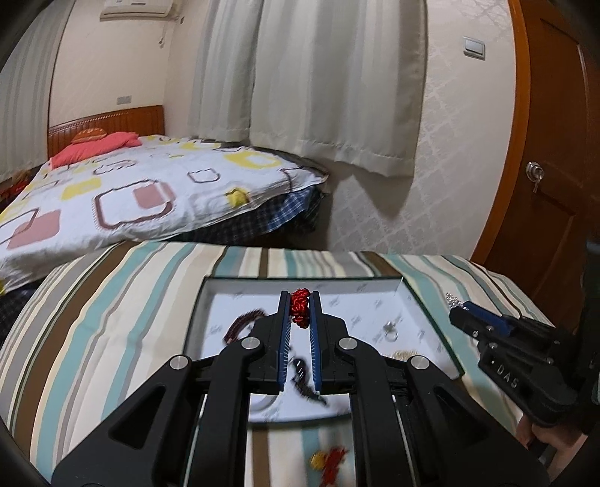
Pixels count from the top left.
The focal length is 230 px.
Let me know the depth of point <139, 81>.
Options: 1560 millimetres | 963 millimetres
1560 millimetres
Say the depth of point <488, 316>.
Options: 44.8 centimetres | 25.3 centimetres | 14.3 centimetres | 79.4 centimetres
14.3 centimetres
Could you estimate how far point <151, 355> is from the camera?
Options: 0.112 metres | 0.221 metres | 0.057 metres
0.221 metres
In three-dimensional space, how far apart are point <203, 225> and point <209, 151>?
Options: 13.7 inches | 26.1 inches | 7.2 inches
26.1 inches
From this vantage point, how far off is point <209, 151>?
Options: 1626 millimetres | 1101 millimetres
1101 millimetres
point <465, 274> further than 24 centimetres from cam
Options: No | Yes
Yes
